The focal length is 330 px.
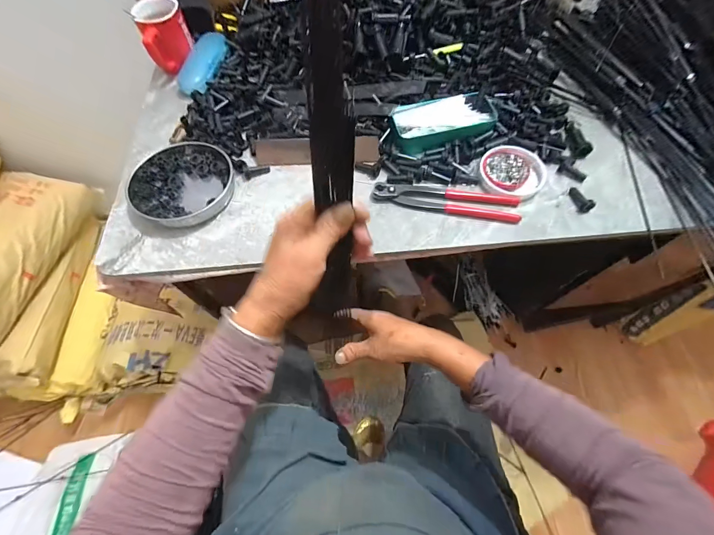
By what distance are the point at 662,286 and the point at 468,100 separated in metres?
0.810

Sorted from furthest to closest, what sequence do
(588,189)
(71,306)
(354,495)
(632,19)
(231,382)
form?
(71,306), (632,19), (588,189), (354,495), (231,382)

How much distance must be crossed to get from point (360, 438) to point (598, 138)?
84.5 centimetres

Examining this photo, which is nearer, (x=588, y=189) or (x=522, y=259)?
(x=588, y=189)

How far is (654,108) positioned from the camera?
516 millimetres

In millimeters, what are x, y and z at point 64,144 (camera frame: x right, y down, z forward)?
(-1152, -487, 1291)

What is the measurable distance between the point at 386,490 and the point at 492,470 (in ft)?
0.626

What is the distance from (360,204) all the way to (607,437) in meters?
0.302

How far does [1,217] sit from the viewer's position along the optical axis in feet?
2.994

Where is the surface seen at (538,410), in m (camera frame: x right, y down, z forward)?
(0.176, 0.138, 0.316)

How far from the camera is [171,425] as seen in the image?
0.269 metres

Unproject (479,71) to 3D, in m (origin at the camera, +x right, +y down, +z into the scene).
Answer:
(0.210, -0.336, 0.562)

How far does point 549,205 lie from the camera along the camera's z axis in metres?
0.461

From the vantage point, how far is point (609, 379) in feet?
3.623

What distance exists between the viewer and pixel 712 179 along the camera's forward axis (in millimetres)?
459

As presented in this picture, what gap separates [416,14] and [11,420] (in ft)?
5.576

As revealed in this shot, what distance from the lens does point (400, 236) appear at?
440 millimetres

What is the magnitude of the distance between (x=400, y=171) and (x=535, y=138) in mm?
223

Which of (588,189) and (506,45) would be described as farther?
(506,45)

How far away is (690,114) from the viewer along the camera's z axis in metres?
0.491

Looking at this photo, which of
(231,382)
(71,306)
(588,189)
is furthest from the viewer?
(71,306)

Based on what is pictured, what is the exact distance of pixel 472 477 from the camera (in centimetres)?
44.6
